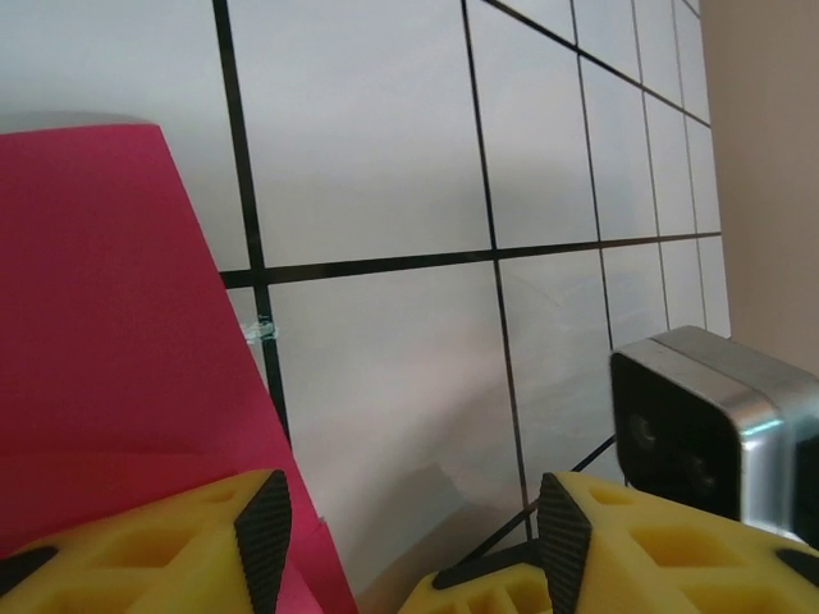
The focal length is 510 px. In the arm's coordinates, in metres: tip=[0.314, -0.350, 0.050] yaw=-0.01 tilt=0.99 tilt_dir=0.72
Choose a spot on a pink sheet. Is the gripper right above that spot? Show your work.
Pink sheet: pixel (135, 402)
Where the gripper would land: (289, 468)
Gap right in the picture ≈ -0.036 m
Gap up in the picture ≈ 0.017 m
Picture right, in the arm's axes = (cos(yaw), sin(yaw)) = (cos(-0.01), sin(-0.01)) = (1.000, -0.010)
Picture up, in the arm's axes = (-sin(yaw), cos(yaw)) = (0.010, 1.000)
Move = gap right · picture right + gap up · picture up = -0.036 · (1.000, -0.010) + 0.017 · (0.010, 1.000) = (-0.036, 0.017) m
New position = tip + move = (0.314, -0.350) + (-0.036, 0.017) = (0.278, -0.333) m
Distance to move = √((-0.036)² + 0.017²) = 0.040 m
Lined up (within 0.02 m)? 0.040 ≥ 0.02, so no
